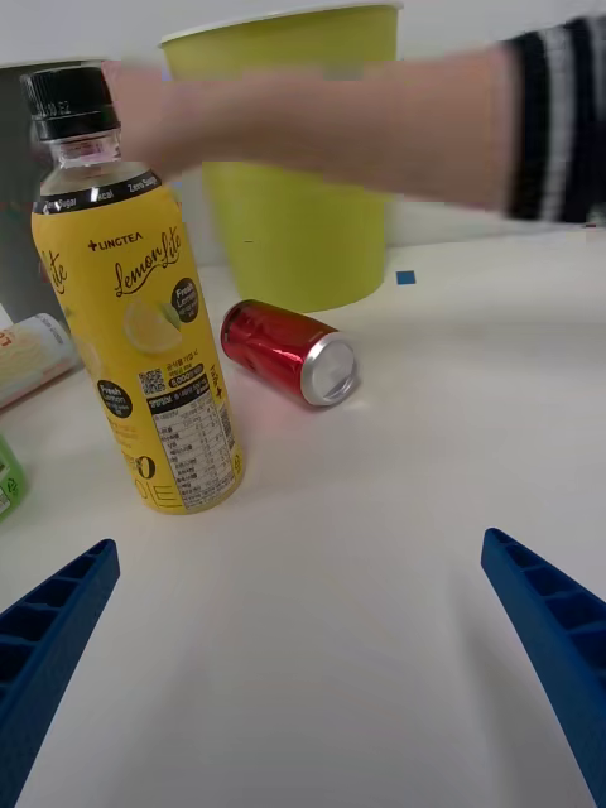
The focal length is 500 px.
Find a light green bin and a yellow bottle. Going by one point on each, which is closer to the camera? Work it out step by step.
Light green bin: at (303, 240), depth ≈ 43.6 cm
Yellow bottle: at (144, 365), depth ≈ 21.9 cm
Compare the depths: 21.9 < 43.6
Closer to the camera: yellow bottle
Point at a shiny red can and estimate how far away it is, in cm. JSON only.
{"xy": [283, 352], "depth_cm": 33.1}
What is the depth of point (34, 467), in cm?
32.8
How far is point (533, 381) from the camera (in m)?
0.337
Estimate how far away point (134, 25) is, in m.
0.494
